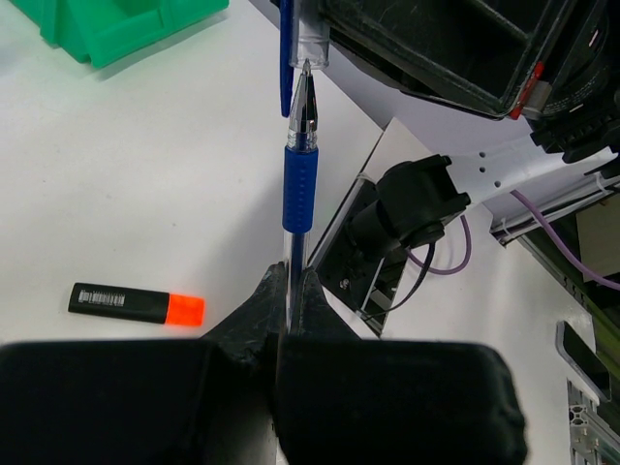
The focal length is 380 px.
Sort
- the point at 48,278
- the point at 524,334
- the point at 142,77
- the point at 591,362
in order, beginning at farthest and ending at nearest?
1. the point at 591,362
2. the point at 524,334
3. the point at 142,77
4. the point at 48,278

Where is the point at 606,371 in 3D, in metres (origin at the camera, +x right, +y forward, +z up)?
(0.569, 0.720, -0.259)

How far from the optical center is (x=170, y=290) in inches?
13.51

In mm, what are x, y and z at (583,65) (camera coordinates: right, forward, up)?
(130, 179, 81)

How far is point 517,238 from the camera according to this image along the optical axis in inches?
30.03

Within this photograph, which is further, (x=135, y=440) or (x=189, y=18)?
(x=189, y=18)

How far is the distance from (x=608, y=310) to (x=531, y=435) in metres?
2.752

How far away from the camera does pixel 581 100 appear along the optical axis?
0.213 meters

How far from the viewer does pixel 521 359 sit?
599mm

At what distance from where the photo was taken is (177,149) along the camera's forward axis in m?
0.412

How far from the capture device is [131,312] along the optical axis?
0.306m

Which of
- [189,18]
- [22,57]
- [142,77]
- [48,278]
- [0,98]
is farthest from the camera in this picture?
[189,18]

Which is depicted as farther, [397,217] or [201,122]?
[201,122]

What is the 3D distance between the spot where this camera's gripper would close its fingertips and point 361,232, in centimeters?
32.4

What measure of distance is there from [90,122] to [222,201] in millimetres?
148

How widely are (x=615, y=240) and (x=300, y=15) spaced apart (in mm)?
3470

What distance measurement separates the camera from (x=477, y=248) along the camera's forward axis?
0.665 metres

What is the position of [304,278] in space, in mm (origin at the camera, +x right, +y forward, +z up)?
(-2, 130, -14)

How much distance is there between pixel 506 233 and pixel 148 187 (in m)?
0.623

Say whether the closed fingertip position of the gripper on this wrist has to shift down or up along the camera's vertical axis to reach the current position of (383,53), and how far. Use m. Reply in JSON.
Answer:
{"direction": "up", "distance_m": 0.068}

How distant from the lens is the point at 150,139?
15.68 inches

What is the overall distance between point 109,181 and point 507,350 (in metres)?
0.592

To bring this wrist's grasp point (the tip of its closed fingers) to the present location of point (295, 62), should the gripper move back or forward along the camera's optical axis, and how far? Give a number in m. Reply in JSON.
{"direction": "back", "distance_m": 0.051}

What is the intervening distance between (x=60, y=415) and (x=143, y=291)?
313 mm

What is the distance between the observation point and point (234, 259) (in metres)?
0.393

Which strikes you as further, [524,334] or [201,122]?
[524,334]

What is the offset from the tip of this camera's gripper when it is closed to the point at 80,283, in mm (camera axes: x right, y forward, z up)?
(-175, 149, -21)
